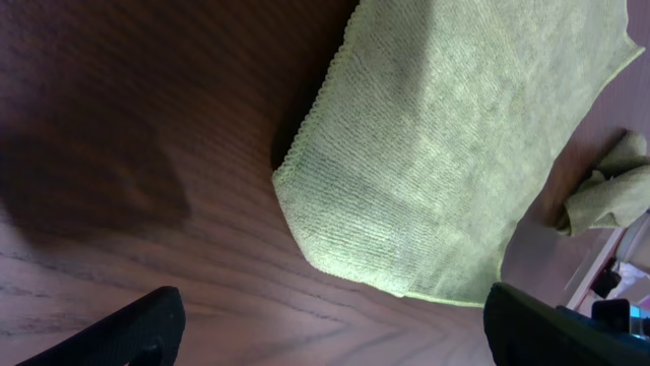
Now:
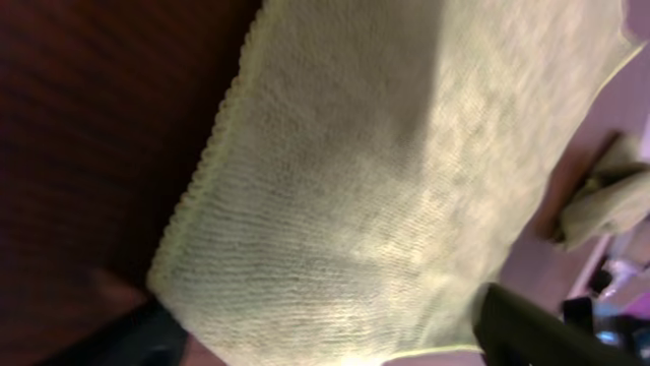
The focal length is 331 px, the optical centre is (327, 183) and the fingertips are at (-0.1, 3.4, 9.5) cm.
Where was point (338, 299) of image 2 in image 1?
[381, 222]
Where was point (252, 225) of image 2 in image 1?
[335, 147]
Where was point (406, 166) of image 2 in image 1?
[435, 129]
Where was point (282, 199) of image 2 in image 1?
[353, 136]
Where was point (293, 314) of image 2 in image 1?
[353, 222]
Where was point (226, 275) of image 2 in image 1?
[321, 175]
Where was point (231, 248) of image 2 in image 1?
[323, 159]
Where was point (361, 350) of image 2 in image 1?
[393, 269]
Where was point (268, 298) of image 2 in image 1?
[341, 203]
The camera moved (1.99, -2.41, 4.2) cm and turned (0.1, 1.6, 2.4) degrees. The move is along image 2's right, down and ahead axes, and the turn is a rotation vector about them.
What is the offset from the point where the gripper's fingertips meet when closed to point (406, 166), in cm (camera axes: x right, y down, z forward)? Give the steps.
Match in image 1: (435, 129)
Lens distortion: small
Corrected for the turn = (435, 129) rotated by (-0.1, -1.6, -2.4) degrees = (423, 126)
Shift in y = 126 - 166 = -40 px
Pixels from centre = 126 - 183 = -57 px
Depth = (focal length * move down - pixels from centre * move ahead) / shift = (331 * (-2.41) - (-57) * 4.2) / (-40) = (-797.71 - (-239.4)) / (-40) = -558.31 / (-40) = 14.0 cm
Right of the camera = (x - centre x) * depth / focal length = (406 - 327) * 14.0 / 331 = 3.3 cm
Down from the camera = (y - centre y) * depth / focal length = (166 - 183) * 14.0 / 331 = -0.7 cm
From the fingertips = (right, down, depth) - fingertips = (3.3, -0.7, 14.0) - (-0.1, 3.4, 9.5) = (3.4, -4.1, 4.5) cm
Between the fingers? no
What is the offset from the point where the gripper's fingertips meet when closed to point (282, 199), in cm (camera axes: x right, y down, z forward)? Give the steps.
Match in image 1: (353, 136)
Lens distortion: small
Corrected for the turn = (353, 136) rotated by (-0.1, -1.6, -2.4) degrees = (342, 136)
Shift in y = 136 - 199 = -63 px
Pixels from centre = 136 - 183 = -47 px
Depth = (focal length * move down - pixels from centre * move ahead) / shift = (331 * (-2.41) - (-47) * 4.2) / (-63) = (-797.71 - (-197.4)) / (-63) = -600.31 / (-63) = 9.5 cm
Right of the camera = (x - centre x) * depth / focal length = (282 - 327) * 9.5 / 331 = -1.3 cm
Down from the camera = (y - centre y) * depth / focal length = (199 - 183) * 9.5 / 331 = 0.5 cm
From the fingertips = (right, down, depth) - fingertips = (-1.3, 0.5, 9.5) - (-0.1, 3.4, 9.5) = (-1.2, -2.9, 0.0) cm
Between the fingers? no
